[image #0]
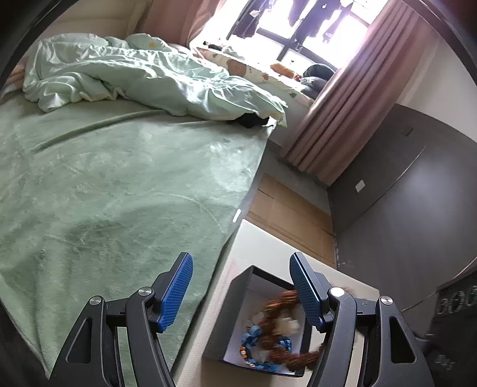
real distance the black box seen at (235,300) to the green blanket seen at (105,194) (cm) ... 23.7
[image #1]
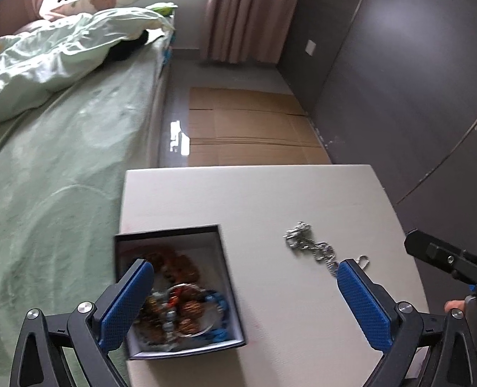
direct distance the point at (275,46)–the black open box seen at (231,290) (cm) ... 166.6
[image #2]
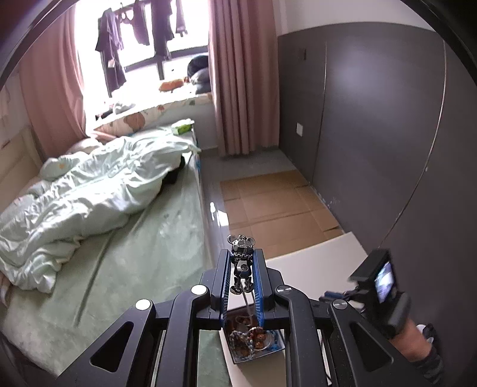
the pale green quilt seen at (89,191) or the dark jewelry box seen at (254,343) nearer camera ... dark jewelry box
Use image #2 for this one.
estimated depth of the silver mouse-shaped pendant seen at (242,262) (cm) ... 11.7
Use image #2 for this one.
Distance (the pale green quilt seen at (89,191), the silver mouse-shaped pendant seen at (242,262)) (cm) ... 85.3
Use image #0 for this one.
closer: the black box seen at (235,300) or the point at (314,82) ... black box seen at (235,300)
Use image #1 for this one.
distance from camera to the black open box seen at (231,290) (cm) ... 17.1
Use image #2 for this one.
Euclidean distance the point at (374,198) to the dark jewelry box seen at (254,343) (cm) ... 82.4
